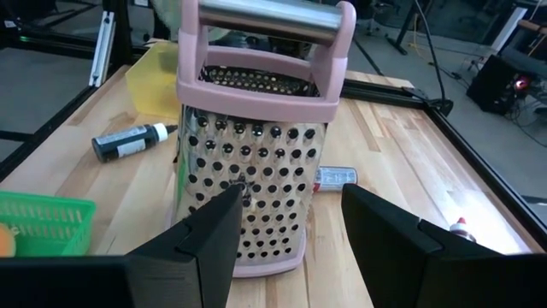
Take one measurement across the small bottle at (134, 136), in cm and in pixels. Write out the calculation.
Real span ≈ 3.3 cm
Edges: (132, 128), (139, 151)
Apparent span = √((139 - 132)² + (151 - 128)²) = 24 px
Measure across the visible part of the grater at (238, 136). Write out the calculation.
Real span ≈ 10.5 cm
Edges: (179, 133), (323, 141)
Apparent span = √((323 - 179)² + (141 - 133)²) = 144 px
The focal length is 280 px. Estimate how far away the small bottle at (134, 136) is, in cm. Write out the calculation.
Distance = focal length · real span / apparent span = 280 · 3.3 / 24 = 38.5 cm
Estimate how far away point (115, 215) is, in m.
0.321
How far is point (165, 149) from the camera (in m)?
0.421
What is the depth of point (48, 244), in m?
0.277
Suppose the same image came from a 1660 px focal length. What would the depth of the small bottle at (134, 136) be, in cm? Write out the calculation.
Distance = focal length · real span / apparent span = 1660 · 3.3 / 24 = 228.2 cm
